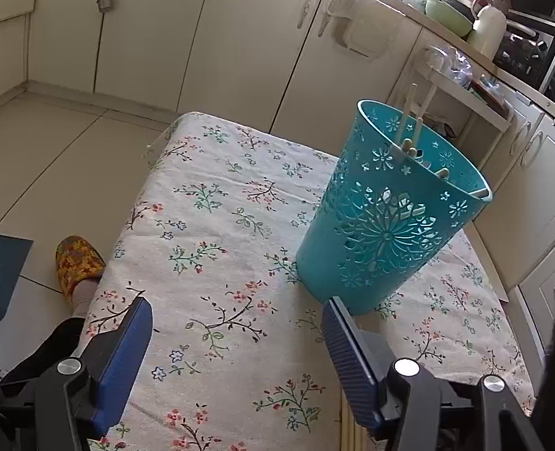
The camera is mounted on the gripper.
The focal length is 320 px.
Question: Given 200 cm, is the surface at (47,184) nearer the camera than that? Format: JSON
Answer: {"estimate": true}

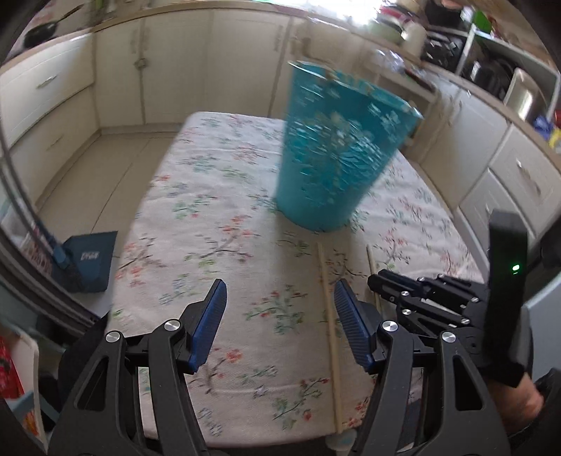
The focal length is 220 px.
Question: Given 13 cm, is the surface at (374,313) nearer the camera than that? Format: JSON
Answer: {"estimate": true}

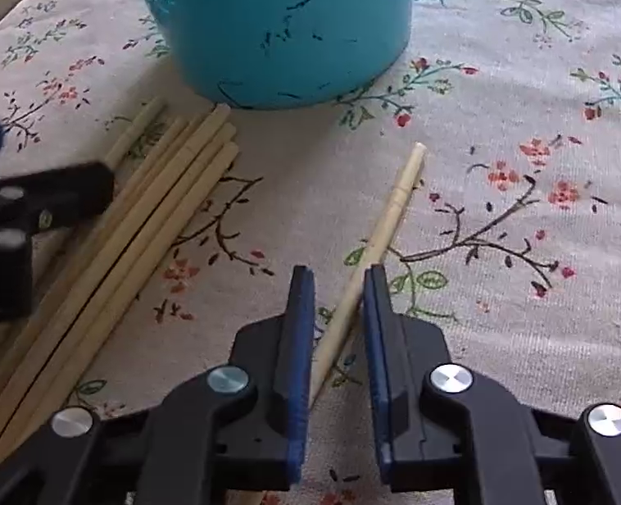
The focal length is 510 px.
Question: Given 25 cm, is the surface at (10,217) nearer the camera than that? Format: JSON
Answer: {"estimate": true}

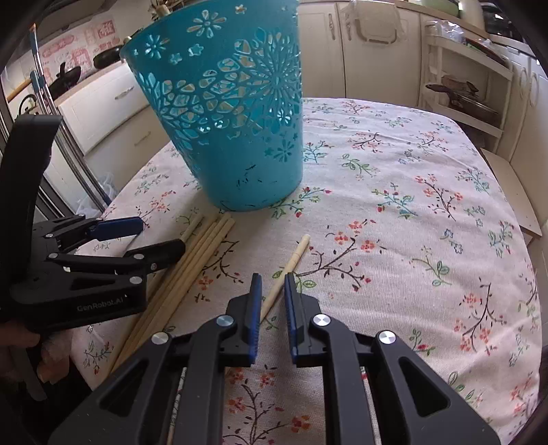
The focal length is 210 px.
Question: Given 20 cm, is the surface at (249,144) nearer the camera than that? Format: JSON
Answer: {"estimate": true}

